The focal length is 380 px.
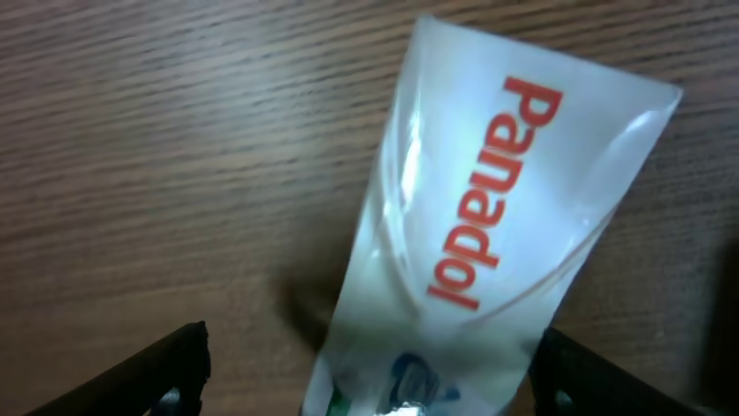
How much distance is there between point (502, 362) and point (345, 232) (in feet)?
0.18

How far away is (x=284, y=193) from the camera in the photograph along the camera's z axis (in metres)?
0.12

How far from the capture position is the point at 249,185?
117mm

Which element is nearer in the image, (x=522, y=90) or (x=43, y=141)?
(x=522, y=90)

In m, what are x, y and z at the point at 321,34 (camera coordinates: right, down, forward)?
(-0.013, -0.047, 0.101)

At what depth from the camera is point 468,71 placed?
7.2 centimetres

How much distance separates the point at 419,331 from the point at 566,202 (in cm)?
4.3

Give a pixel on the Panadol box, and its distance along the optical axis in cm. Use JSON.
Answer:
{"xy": [484, 232], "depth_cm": 7.9}

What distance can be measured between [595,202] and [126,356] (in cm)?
16.9

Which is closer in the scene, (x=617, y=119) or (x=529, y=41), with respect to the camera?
(x=617, y=119)

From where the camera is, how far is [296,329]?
0.424ft

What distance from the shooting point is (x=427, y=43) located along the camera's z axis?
73 mm

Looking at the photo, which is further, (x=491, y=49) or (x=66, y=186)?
(x=66, y=186)

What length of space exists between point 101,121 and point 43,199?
4.0 cm

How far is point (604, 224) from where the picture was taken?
77mm

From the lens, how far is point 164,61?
0.11m

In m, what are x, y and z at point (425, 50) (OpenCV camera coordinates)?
(0.011, -0.031, 0.073)

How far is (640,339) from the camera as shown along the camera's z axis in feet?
0.36
